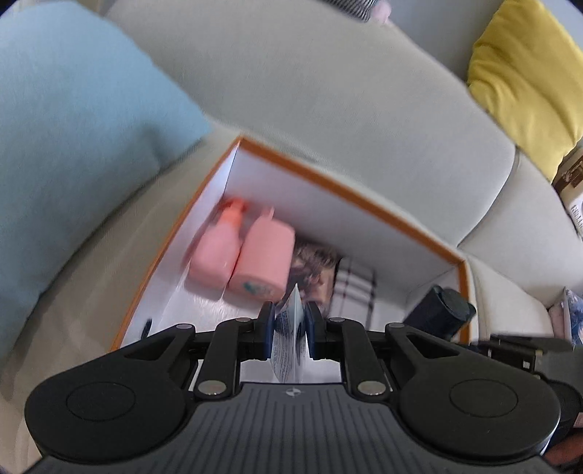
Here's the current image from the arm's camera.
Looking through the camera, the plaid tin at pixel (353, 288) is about 29.7 cm away.
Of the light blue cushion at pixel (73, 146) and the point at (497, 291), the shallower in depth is the light blue cushion at pixel (73, 146).
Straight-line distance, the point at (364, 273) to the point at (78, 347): 32.4 cm.
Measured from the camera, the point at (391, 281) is 32.6 cm away.
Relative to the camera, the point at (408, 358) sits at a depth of 6.8 cm.
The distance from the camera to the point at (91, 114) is 18.2 cm.
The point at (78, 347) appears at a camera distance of 18.1 cm.
